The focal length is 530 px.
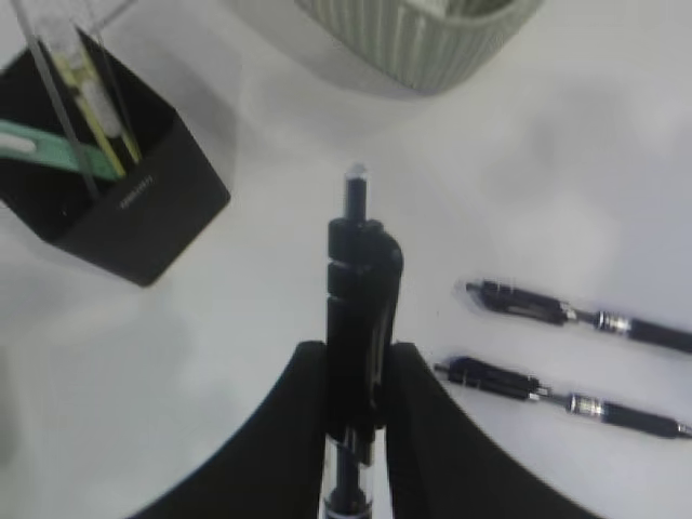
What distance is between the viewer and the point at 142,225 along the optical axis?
256 millimetres

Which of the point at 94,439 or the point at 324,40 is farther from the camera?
the point at 324,40

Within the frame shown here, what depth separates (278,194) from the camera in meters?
0.33

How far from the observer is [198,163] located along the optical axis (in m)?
0.26

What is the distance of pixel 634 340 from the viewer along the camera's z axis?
0.30 metres

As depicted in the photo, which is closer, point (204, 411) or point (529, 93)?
point (204, 411)

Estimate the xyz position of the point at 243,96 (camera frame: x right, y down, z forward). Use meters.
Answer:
(-0.066, -0.092, 0.341)

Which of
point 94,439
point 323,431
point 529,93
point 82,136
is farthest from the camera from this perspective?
point 529,93

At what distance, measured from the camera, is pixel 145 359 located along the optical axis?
30.3 centimetres

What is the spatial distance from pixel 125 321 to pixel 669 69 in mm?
369

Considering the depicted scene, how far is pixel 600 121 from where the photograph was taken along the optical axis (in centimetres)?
33.4

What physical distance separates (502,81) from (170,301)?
0.806ft

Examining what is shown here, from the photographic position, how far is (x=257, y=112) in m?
0.34

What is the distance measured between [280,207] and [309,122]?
5.8 cm

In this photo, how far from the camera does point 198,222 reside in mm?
305

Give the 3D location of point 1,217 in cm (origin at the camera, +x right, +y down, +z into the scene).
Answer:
(-20.7, -1.4, 32.3)

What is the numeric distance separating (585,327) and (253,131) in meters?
0.23
